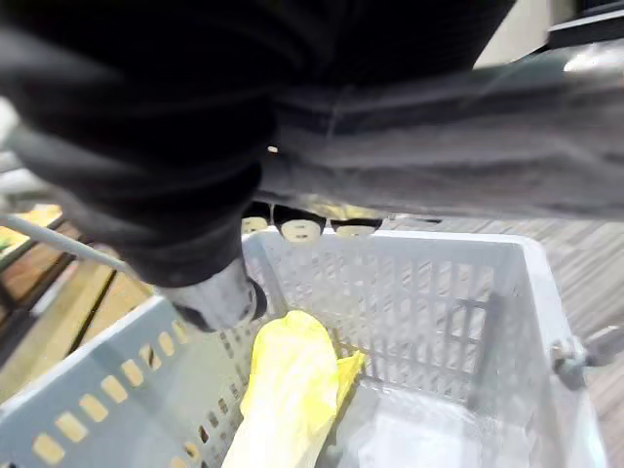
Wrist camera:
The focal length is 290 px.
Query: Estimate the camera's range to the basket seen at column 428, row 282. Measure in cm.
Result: 25 centimeters from the camera.
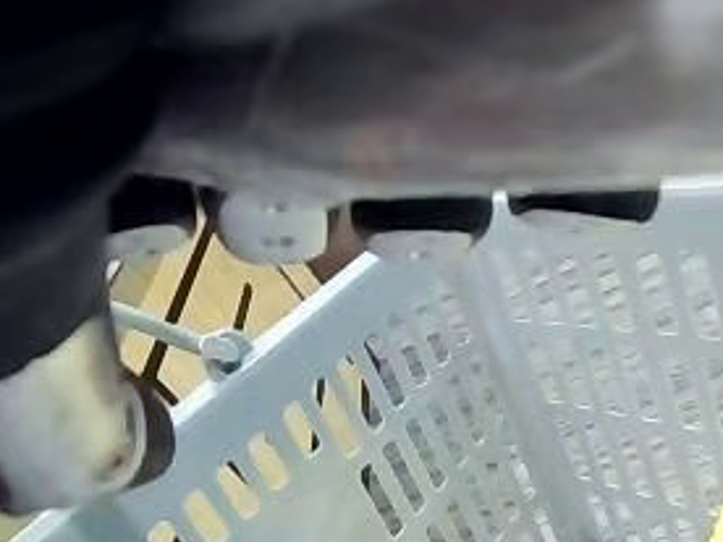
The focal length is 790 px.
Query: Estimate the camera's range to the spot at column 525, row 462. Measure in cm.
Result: 34 centimeters from the camera.
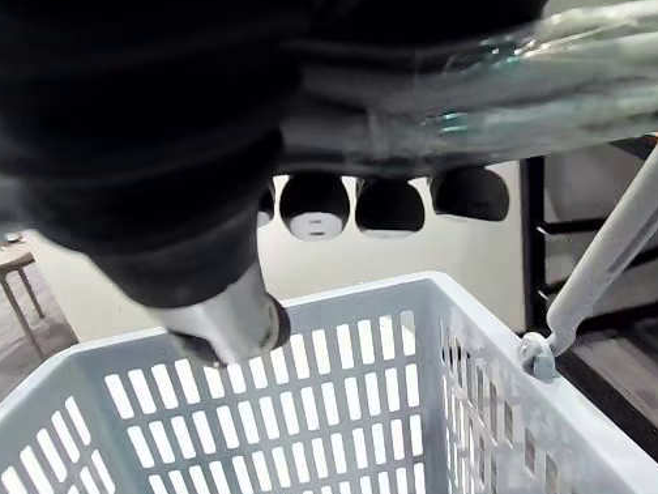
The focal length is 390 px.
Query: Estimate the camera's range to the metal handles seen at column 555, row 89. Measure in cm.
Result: 6 centimeters from the camera.
